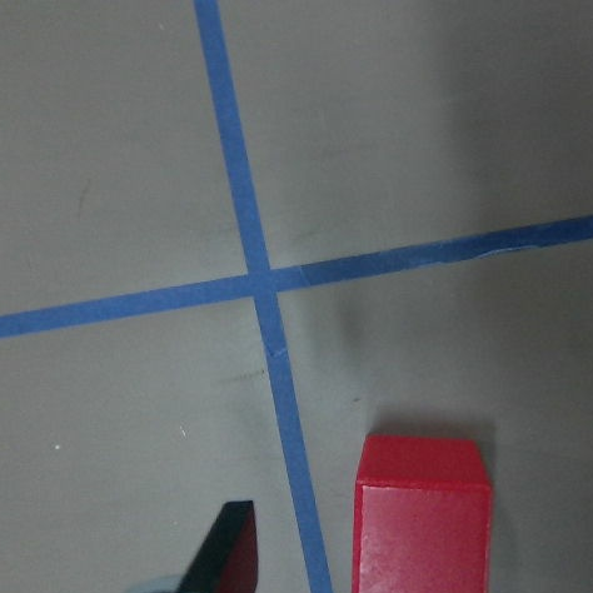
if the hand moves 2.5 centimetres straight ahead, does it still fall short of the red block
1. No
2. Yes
2
